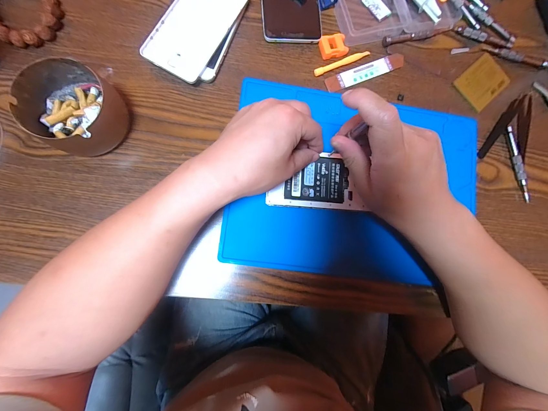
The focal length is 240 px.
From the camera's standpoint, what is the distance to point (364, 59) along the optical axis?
0.320 m

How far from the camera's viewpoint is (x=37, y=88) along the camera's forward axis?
0.246 metres

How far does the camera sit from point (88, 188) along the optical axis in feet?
0.876

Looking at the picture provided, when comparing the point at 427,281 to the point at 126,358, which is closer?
the point at 427,281

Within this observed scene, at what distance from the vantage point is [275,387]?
0.975ft

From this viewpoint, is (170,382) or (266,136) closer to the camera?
(266,136)

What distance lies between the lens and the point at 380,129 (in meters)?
0.174

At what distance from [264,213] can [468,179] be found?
0.281 metres

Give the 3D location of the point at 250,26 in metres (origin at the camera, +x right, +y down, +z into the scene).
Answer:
(-0.030, -0.235, 0.307)

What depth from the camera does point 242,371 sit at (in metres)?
0.351

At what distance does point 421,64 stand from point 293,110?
0.250 metres

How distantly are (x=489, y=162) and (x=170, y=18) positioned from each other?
45.5cm

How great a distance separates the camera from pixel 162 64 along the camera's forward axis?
0.278 meters

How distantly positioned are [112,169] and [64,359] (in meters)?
0.185

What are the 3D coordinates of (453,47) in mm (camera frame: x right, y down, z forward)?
(259, -228, 339)

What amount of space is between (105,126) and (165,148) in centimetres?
5.9

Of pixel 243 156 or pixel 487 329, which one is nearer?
pixel 243 156

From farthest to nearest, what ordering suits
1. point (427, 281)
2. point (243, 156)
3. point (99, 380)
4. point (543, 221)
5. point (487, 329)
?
point (99, 380) > point (543, 221) > point (427, 281) > point (487, 329) > point (243, 156)

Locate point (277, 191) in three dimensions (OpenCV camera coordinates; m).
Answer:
(0.004, -0.017, 0.277)

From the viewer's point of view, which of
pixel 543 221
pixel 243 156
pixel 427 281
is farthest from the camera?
pixel 543 221

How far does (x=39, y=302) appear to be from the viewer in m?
0.184

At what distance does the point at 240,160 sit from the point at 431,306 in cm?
30.0

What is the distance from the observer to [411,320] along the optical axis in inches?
21.36
